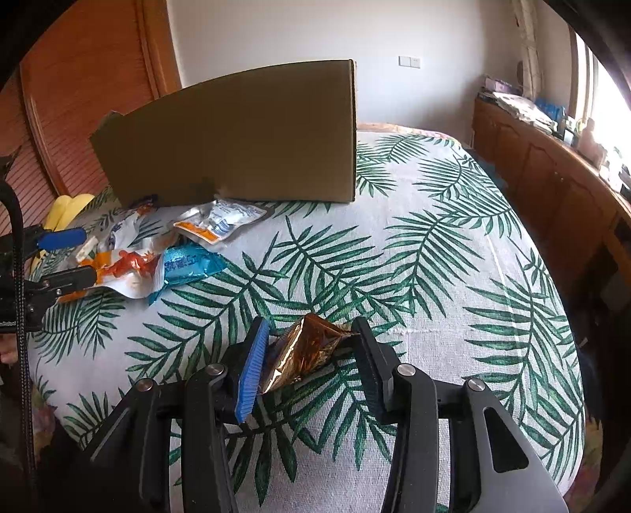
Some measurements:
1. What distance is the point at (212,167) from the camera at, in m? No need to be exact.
0.20
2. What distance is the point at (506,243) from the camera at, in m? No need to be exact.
0.16
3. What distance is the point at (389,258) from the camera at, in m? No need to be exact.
0.16
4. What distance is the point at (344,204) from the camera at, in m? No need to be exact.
0.21
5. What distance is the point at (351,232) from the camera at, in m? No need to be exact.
0.18
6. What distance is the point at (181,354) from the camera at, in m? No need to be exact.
0.12
